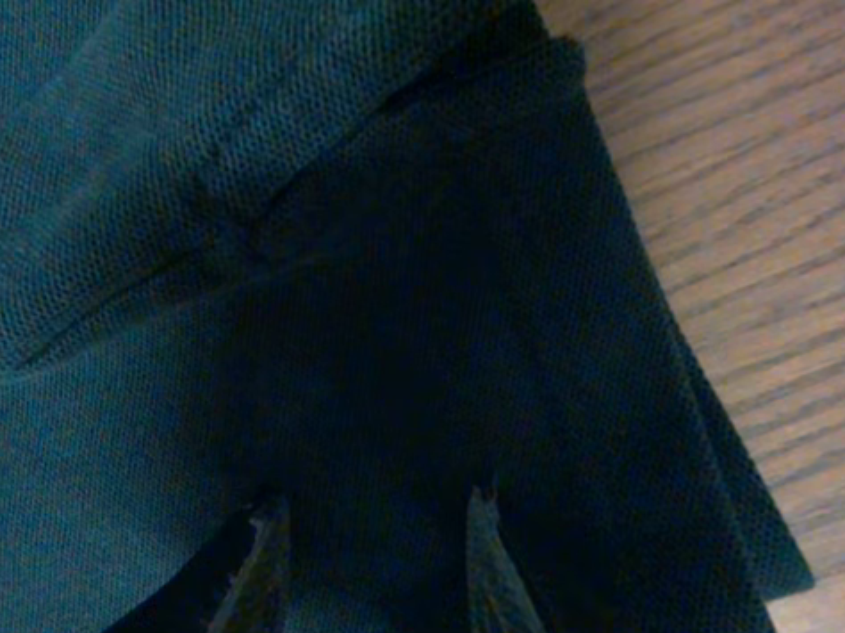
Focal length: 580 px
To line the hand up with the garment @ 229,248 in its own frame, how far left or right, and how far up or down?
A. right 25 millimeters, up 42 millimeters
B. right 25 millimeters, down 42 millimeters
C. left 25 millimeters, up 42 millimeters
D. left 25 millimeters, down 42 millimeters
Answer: C
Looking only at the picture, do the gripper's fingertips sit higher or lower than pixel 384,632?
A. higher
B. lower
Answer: A
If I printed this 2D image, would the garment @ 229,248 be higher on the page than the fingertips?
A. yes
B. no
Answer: A
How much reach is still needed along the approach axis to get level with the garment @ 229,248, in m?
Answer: 0.019 meters
